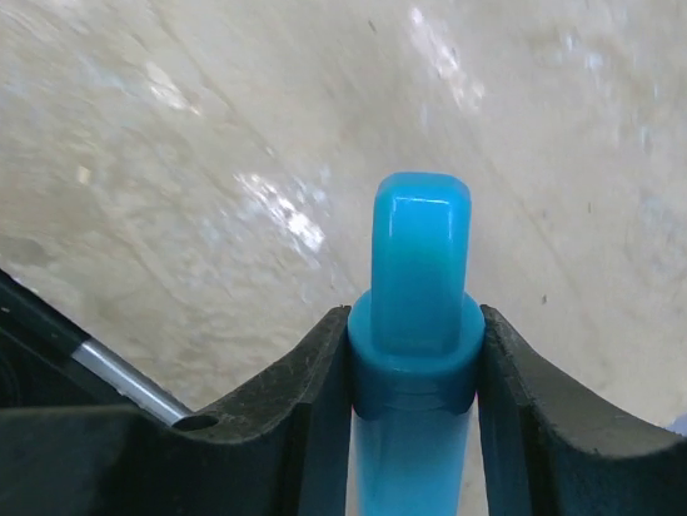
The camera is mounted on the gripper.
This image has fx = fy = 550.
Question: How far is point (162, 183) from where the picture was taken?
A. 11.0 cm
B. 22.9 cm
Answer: B

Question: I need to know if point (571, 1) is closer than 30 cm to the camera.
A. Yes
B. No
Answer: A

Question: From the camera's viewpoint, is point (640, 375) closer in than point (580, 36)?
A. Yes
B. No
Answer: B

